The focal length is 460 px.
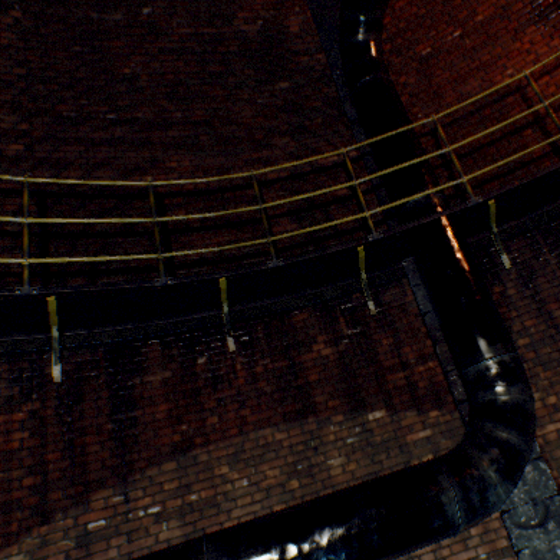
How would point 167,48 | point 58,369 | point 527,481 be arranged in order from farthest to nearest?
point 167,48, point 58,369, point 527,481

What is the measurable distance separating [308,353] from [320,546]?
2.59m

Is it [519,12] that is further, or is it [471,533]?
[519,12]

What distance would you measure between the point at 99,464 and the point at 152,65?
525cm

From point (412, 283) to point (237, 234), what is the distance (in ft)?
8.25

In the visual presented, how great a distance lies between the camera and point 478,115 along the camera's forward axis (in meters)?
6.19

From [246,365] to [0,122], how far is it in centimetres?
421

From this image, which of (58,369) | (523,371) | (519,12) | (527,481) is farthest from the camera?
(519,12)

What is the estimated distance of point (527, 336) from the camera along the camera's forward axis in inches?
208

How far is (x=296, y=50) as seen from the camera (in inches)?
273

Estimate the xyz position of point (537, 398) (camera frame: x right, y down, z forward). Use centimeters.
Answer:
(304, 139, 503)

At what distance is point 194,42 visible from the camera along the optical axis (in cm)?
692

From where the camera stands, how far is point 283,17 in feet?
22.6

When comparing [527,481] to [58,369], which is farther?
[58,369]

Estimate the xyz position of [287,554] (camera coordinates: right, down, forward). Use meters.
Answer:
(0.09, 2.04, 3.51)

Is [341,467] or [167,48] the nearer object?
[341,467]

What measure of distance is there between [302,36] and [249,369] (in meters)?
4.97

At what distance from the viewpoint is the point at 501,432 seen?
400 cm

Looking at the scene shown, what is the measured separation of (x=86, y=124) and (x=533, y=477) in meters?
6.99

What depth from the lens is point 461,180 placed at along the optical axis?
500 centimetres

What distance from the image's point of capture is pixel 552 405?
4.95 m

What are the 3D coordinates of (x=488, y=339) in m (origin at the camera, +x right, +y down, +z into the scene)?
(2.12, 0.60, 4.39)

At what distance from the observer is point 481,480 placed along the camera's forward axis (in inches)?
149
